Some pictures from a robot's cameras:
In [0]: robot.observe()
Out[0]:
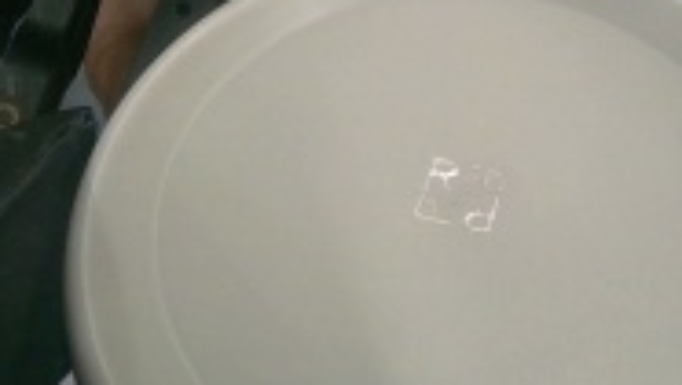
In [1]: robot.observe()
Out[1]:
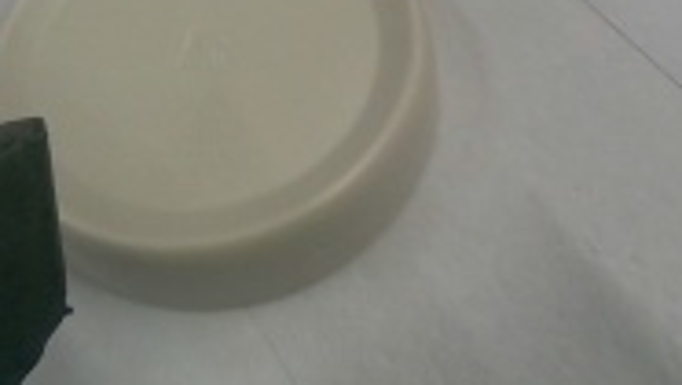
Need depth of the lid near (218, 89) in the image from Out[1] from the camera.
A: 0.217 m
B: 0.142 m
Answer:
B
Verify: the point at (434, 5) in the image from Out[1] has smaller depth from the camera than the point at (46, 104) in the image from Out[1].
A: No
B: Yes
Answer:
A
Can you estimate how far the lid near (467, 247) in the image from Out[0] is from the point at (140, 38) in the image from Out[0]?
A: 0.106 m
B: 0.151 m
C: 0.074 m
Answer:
A
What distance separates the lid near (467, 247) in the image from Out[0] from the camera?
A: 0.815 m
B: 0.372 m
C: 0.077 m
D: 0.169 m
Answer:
C
